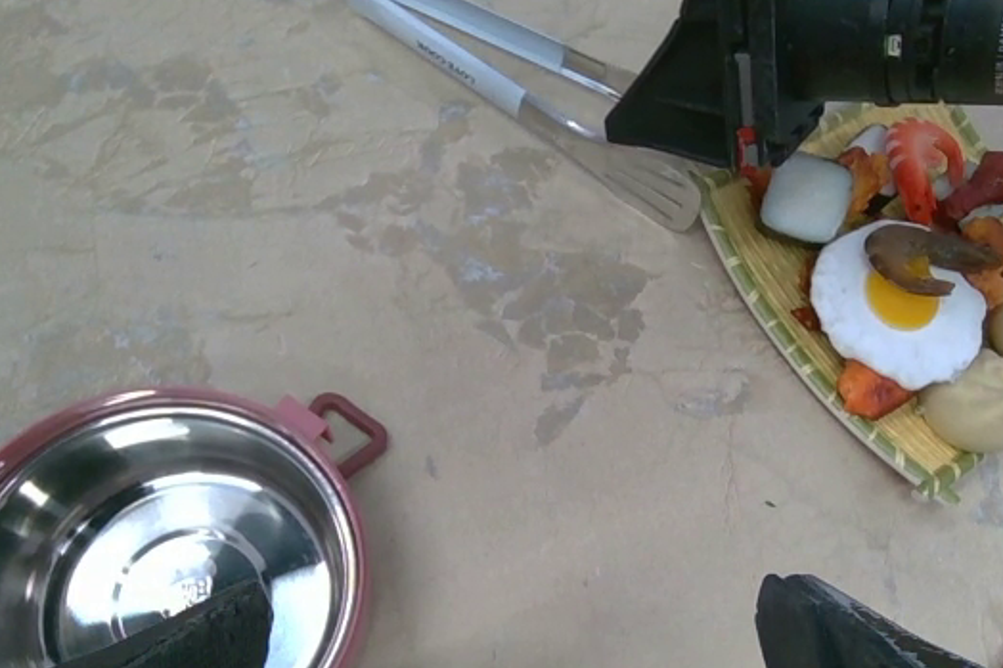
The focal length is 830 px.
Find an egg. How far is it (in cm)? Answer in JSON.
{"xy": [913, 335], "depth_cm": 41.0}
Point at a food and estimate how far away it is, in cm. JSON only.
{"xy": [980, 406], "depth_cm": 41.0}
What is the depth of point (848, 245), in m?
0.42
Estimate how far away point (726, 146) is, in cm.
35.5
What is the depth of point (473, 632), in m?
0.36
